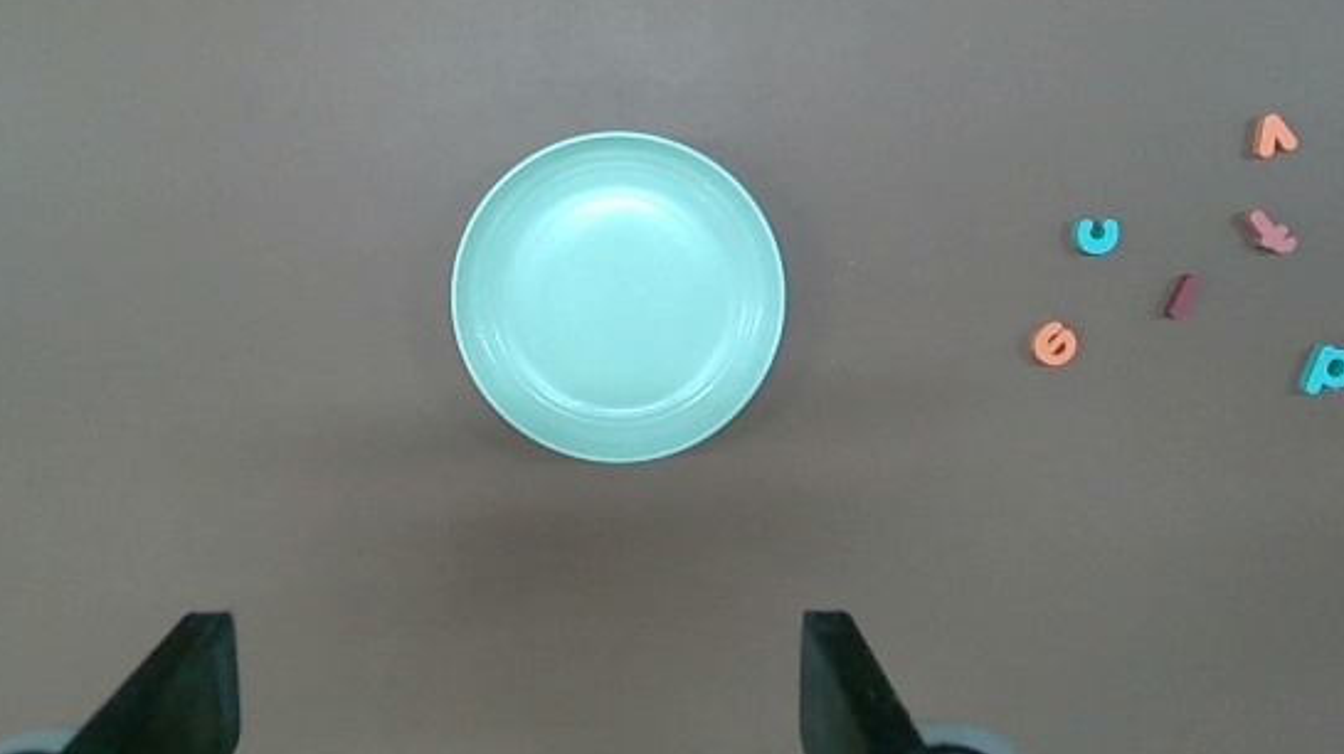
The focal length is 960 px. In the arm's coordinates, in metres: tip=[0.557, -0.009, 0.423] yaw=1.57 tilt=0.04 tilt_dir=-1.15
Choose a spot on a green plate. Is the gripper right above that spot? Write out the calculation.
Green plate: at (620, 296)
Where the gripper would land: (593, 301)
Offset right in the picture ≈ 0.016 m
Offset up in the picture ≈ 0.002 m
Picture right, in the arm's axes = (cos(yaw), sin(yaw)) = (cos(1.57), sin(1.57)) = (0.001, 1.000)
Picture up, in the arm's axes = (-sin(yaw), cos(yaw)) = (-1.000, 0.001)
Move = offset right × picture right + offset up × picture up = 0.016 × (0.001, 1.000) + 0.002 × (-1.000, 0.001) = (-0.002, 0.016) m
Target = tip + move = (0.557, -0.009) + (-0.002, 0.016) = (0.555, 0.007) m
Distance to move = √((-0.002)² + 0.016²) = 0.016 m
Lined up (within 0.02 m)? 0.016 < 0.02, so yes
